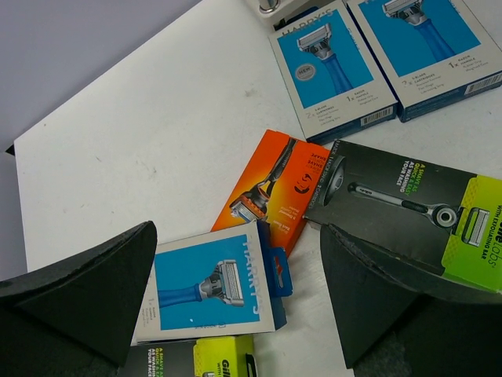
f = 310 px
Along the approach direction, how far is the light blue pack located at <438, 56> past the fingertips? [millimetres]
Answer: Close to 265 millimetres.
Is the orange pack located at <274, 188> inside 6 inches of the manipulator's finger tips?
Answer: nope
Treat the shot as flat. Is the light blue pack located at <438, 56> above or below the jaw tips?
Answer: In the shot, the light blue pack located at <438, 56> is above the jaw tips.
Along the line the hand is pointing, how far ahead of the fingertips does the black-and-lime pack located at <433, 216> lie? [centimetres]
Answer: The black-and-lime pack located at <433, 216>: 8.3 centimetres.
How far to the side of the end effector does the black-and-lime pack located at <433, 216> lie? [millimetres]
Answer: For the black-and-lime pack located at <433, 216>: 174 millimetres right.
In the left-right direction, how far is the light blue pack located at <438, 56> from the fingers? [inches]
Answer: Roughly 8.6 inches right.
